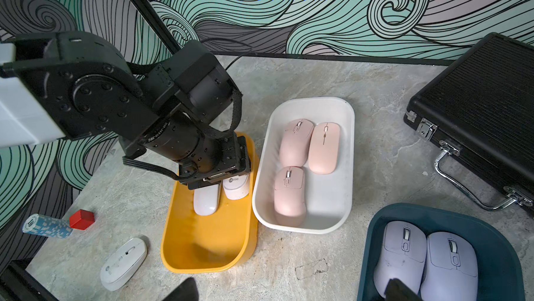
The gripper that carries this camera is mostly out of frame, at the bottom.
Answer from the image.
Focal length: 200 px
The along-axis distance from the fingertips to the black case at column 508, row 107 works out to 26.1 cm.
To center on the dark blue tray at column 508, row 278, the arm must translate right.
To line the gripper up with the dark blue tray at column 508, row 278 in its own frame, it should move 26.0 cm to the right and 11.8 cm down.
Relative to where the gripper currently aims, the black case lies 33.9 cm to the right and 3.9 cm up.
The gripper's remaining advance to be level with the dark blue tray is 10.1 cm.
